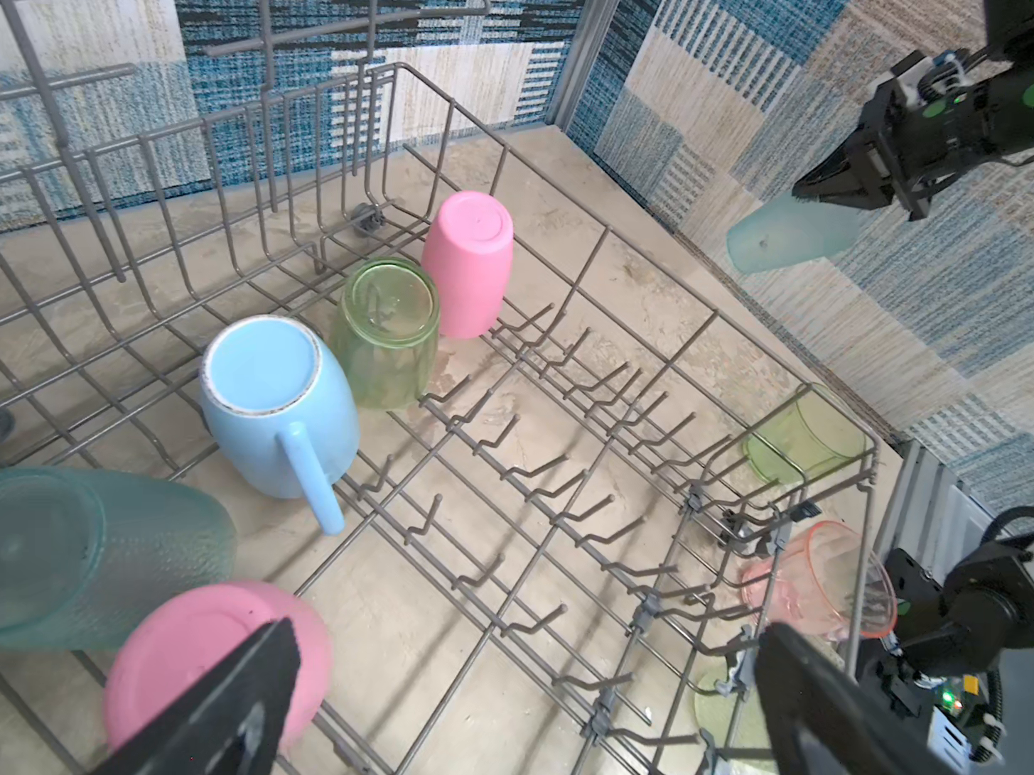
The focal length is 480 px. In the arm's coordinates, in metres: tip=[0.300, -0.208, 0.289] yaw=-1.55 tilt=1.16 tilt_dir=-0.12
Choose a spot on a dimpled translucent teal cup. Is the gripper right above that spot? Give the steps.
Dimpled translucent teal cup: pixel (51, 555)
Where the gripper would land: (385, 742)
Error right in the picture ≈ -0.142 m
Error up in the picture ≈ 0.043 m
Picture right, in the arm's axes = (cos(yaw), sin(yaw)) = (cos(-1.55), sin(-1.55)) = (0.021, -1.000)
Picture up, in the arm's axes = (-sin(yaw), cos(yaw)) = (1.000, 0.021)
Move = error right * picture right + error up * picture up = -0.142 * (0.021, -1.000) + 0.043 * (1.000, 0.021) = (0.040, 0.143) m
New position = tip + move = (0.300, -0.208) + (0.040, 0.143) = (0.340, -0.065) m
Distance to move = sqrt(0.040^2 + 0.143^2) = 0.148 m
Lined up (within 0.02 m)? 0.148 >= 0.02, so no
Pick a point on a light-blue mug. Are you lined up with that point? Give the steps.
Light-blue mug: pixel (278, 406)
Where the gripper would land: (385, 742)
Error right in the picture ≈ -0.087 m
Error up in the picture ≈ 0.123 m
Picture right, in the arm's axes = (cos(yaw), sin(yaw)) = (cos(-1.55), sin(-1.55)) = (0.021, -1.000)
Picture up, in the arm's axes = (-sin(yaw), cos(yaw)) = (1.000, 0.021)
Move = error right * picture right + error up * picture up = -0.087 * (0.021, -1.000) + 0.123 * (1.000, 0.021) = (0.121, 0.090) m
New position = tip + move = (0.300, -0.208) + (0.121, 0.090) = (0.421, -0.118) m
Distance to move = sqrt(0.121^2 + 0.090^2) = 0.151 m
Lined up (within 0.02 m)? 0.151 >= 0.02, so no
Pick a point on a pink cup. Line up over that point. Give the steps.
Pink cup: pixel (468, 246)
Where the gripper would land: (385, 742)
Error right in the picture ≈ 0.000 m
Error up in the picture ≈ 0.273 m
Picture right, in the arm's axes = (cos(yaw), sin(yaw)) = (cos(-1.55), sin(-1.55)) = (0.021, -1.000)
Picture up, in the arm's axes = (-sin(yaw), cos(yaw)) = (1.000, 0.021)
Move = error right * picture right + error up * picture up = 0.000 * (0.021, -1.000) + 0.273 * (1.000, 0.021) = (0.273, 0.006) m
New position = tip + move = (0.300, -0.208) + (0.273, 0.006) = (0.573, -0.202) m
Distance to move = sqrt(0.273^2 + 0.006^2) = 0.273 m
Lined up before the move (within 0.02 m)? 0.273 >= 0.02, so no
